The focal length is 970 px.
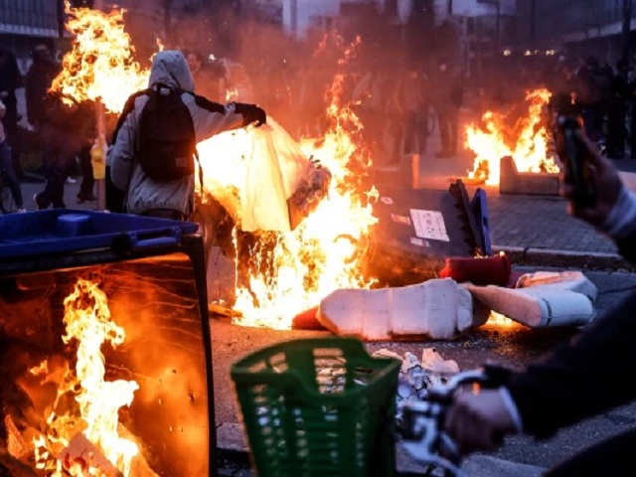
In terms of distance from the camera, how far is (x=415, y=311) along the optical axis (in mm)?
6760

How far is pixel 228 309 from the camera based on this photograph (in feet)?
25.0

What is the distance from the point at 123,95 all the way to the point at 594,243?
5.34 m

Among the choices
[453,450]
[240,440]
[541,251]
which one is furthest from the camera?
[541,251]

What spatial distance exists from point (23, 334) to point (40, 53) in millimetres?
10960

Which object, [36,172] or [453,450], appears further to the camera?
[36,172]

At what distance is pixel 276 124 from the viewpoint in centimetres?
710

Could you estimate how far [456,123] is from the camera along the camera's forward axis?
21146 mm

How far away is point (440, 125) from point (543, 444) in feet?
53.5

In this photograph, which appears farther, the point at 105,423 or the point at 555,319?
the point at 555,319

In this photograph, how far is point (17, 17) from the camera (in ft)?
102

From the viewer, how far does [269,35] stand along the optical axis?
19360 millimetres

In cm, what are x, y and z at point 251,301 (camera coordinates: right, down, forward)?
(-53, 51, 776)

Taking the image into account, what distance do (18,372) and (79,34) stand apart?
4.91 metres

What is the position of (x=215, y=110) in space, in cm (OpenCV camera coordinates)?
(-67, -83, 628)

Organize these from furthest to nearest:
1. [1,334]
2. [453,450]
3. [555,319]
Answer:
[555,319], [1,334], [453,450]

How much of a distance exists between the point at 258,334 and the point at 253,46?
12.2 metres

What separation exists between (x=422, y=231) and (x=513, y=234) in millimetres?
3421

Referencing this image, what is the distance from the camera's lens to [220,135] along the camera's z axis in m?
7.09

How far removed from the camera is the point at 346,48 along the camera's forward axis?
74.1 feet

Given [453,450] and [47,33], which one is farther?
[47,33]

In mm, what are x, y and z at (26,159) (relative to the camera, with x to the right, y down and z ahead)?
(-5125, -1388, 17060)

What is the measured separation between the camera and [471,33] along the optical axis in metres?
36.2
